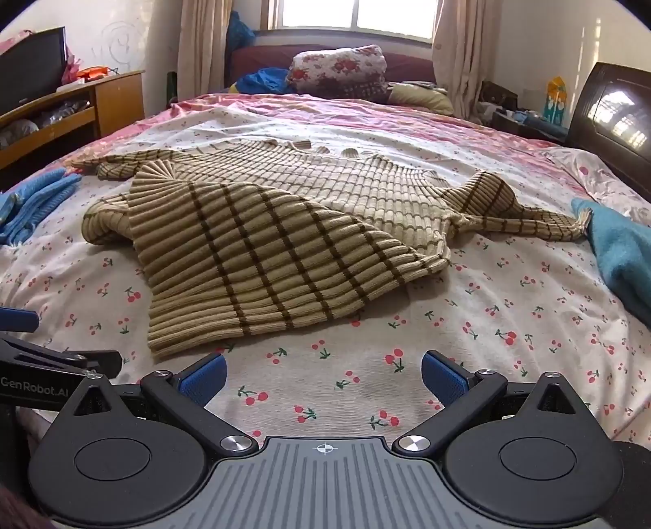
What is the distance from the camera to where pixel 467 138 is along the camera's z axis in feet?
2.565

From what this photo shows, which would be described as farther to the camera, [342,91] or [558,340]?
[342,91]

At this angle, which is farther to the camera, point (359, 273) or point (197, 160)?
point (197, 160)

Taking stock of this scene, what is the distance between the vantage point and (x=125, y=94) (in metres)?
1.083

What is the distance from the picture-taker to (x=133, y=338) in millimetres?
194

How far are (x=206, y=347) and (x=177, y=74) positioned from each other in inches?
101.63

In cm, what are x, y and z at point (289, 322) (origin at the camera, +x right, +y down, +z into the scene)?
(-2.4, 2.8, 20.0)

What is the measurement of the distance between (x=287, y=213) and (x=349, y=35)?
2.467 metres

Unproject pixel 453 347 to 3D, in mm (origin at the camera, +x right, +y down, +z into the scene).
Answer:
(89, 47, 197)

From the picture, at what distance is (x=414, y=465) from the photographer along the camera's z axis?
5.0 centimetres

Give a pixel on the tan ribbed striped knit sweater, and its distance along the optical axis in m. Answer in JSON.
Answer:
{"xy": [260, 248], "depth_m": 0.228}

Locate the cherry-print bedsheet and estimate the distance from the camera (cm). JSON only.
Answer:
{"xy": [489, 326], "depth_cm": 22.1}

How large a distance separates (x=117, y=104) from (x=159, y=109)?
1.134 meters

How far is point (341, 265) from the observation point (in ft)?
0.724

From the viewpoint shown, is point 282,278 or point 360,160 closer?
point 282,278

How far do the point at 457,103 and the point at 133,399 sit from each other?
236.6 centimetres

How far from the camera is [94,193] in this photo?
0.347 meters

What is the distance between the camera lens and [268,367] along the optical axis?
18.2 cm

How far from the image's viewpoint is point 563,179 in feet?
2.191
